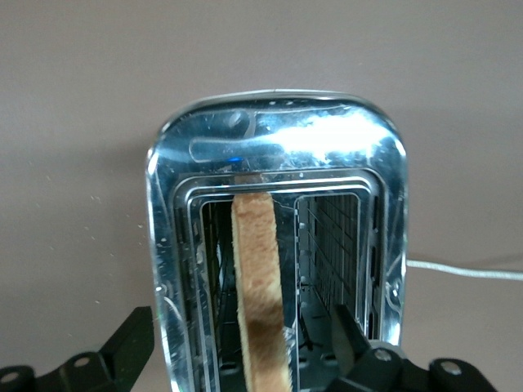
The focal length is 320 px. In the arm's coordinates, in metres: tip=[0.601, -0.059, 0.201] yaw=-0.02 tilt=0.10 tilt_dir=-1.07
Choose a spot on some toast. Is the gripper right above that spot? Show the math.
Toast: at (260, 270)
Going straight down, the gripper lands at: (242, 312)
Error right in the picture ≈ 0.010 m
Error up in the picture ≈ 0.023 m
Picture right, in the arm's axes = (cos(yaw), sin(yaw)) = (cos(-0.02), sin(-0.02)) = (1.000, -0.020)
Picture up, in the arm's axes = (-sin(yaw), cos(yaw)) = (0.020, 1.000)
Move = error right × picture right + error up × picture up = 0.010 × (1.000, -0.020) + 0.023 × (0.020, 1.000) = (0.010, 0.023) m
New position = tip + move = (0.601, -0.059) + (0.010, 0.023) = (0.611, -0.036) m
Distance to move = √(0.010² + 0.023²) = 0.025 m
Lined up (within 0.02 m)? 0.025 ≥ 0.02, so no
